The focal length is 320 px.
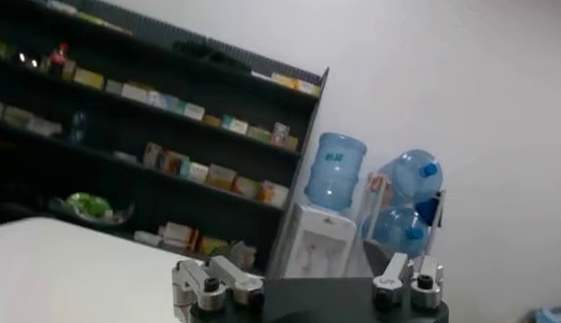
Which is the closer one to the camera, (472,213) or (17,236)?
(17,236)

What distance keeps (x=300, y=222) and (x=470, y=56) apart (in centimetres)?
156.1

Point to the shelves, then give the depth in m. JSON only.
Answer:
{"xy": [124, 136], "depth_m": 1.929}

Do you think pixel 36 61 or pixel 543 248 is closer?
pixel 36 61

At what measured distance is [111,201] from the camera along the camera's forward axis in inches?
74.48

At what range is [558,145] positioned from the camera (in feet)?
6.85

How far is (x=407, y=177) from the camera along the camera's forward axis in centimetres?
164.1

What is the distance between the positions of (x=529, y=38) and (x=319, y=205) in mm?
1798

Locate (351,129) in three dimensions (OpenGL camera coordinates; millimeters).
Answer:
(446, 200, -2022)

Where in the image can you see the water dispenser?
[314, 247]

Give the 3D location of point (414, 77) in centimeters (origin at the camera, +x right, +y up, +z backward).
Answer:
(85.3, 53.5, -203.6)

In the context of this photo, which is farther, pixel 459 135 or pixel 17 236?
pixel 459 135

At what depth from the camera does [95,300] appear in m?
0.40

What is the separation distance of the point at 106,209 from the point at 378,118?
64.06 inches

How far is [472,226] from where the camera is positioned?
81.13 inches

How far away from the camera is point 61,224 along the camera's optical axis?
62.4 cm

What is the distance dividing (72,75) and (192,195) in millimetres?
892

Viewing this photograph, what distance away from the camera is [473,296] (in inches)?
81.12

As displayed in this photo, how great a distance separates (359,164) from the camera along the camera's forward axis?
1739 millimetres
